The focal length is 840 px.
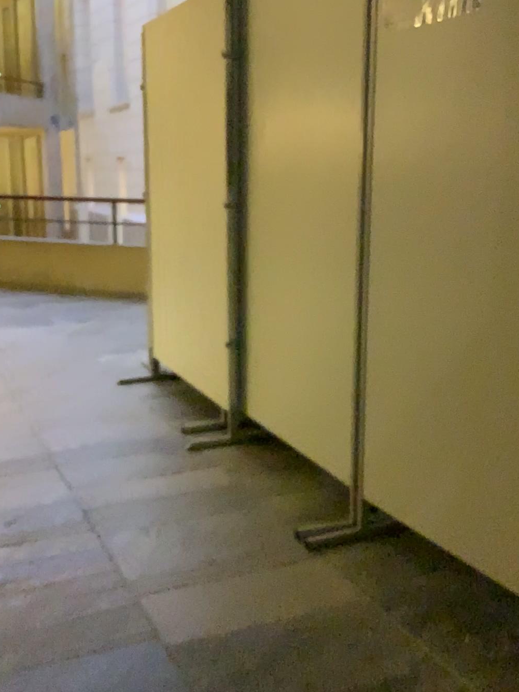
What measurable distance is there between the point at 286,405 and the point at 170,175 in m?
1.51

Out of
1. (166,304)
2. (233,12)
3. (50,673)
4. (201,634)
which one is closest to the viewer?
(50,673)

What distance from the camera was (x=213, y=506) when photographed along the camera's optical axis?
3.00 meters

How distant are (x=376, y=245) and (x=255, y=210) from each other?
92 cm

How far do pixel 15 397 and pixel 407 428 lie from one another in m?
2.53

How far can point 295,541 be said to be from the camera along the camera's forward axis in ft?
8.92

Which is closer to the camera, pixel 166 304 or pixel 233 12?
pixel 233 12

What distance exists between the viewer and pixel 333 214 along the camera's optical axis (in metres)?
2.79

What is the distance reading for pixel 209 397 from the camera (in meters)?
3.94

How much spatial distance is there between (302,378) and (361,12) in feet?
4.22

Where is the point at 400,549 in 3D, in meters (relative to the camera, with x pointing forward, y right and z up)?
(2.66, 0.44, -0.64)

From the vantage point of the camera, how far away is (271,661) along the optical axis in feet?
6.74

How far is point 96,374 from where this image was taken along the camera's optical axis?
4823 millimetres

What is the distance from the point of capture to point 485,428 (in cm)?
216

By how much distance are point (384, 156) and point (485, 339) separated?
2.20 feet

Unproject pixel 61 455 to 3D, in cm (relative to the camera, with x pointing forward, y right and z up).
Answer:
(351, -83, -46)

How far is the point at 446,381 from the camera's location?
229cm

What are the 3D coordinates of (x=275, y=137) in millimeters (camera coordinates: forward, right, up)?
(3136, 61, 788)

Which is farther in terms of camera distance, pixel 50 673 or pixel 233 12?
pixel 233 12

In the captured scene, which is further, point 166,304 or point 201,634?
point 166,304

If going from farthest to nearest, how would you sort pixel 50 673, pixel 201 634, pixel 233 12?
1. pixel 233 12
2. pixel 201 634
3. pixel 50 673

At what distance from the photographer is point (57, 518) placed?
2.90m

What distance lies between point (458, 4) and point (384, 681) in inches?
65.9
